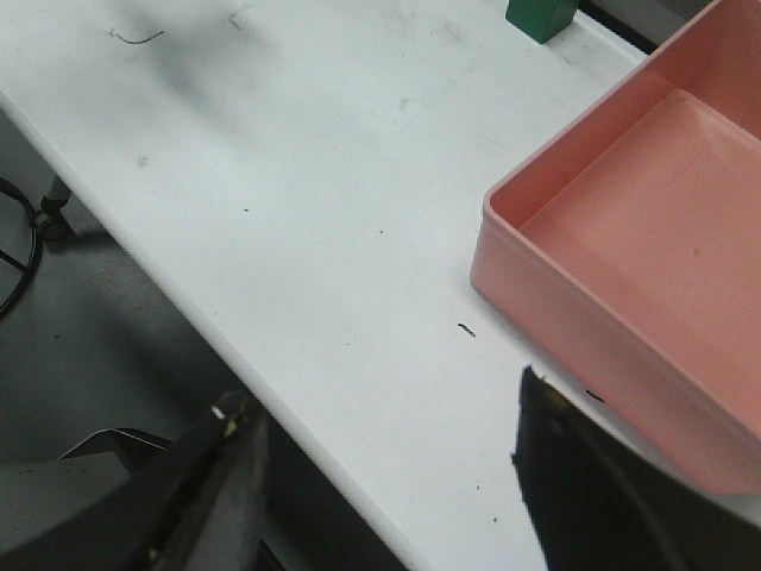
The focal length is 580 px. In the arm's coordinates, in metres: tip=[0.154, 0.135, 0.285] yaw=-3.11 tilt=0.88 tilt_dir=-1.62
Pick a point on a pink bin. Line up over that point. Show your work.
Pink bin: pixel (620, 250)
Where the gripper would land: (354, 552)
Gap right in the picture ≈ 0.208 m
Gap up in the picture ≈ 0.211 m
Picture right, in the arm's axes = (cos(yaw), sin(yaw)) = (cos(-3.11), sin(-3.11)) = (-1.000, -0.032)
Picture up, in the arm's axes = (-sin(yaw), cos(yaw)) = (0.032, -1.000)
Move = gap right * picture right + gap up * picture up = 0.208 * (-1.000, -0.032) + 0.211 * (0.032, -1.000) = (-0.201, -0.218) m
Goal = tip + move = (0.154, 0.135) + (-0.201, -0.218) = (-0.047, -0.083) m
Length of the move = sqrt((-0.201)^2 + (-0.218)^2) = 0.297 m
Lined up already (within 0.02 m)? 0.297 >= 0.02, so no
